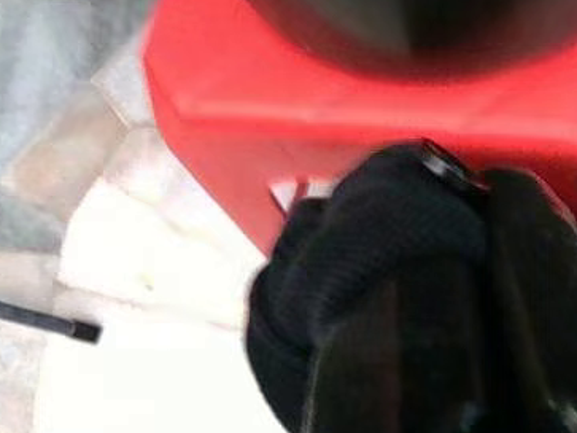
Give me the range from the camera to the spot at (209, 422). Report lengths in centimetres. 72.8 centimetres or so.
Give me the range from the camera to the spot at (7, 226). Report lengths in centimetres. 91.6 centimetres or so.
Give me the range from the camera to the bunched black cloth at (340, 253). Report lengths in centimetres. 6.8 centimetres or so.
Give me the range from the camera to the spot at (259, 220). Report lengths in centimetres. 44.1 centimetres or so.
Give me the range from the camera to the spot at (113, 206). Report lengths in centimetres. 86.5 centimetres or so.
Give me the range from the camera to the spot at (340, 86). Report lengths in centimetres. 29.4 centimetres or so.
